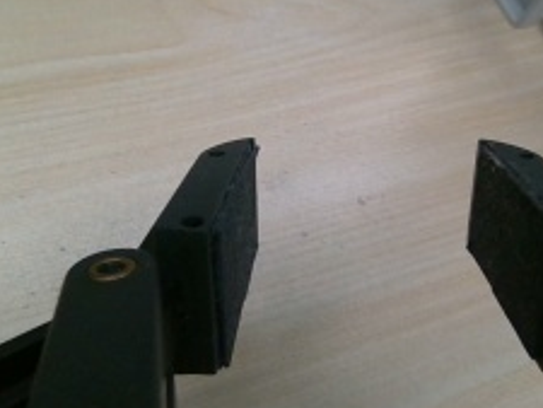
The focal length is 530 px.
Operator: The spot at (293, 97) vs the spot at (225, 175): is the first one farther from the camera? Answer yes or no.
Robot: yes
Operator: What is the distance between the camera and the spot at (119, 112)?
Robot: 0.156 m
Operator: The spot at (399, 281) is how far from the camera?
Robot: 0.143 m
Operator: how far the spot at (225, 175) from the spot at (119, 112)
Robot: 0.076 m
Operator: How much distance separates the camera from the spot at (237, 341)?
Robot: 0.131 m
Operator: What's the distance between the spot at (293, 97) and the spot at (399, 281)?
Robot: 0.066 m
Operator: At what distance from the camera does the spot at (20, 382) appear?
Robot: 0.071 m
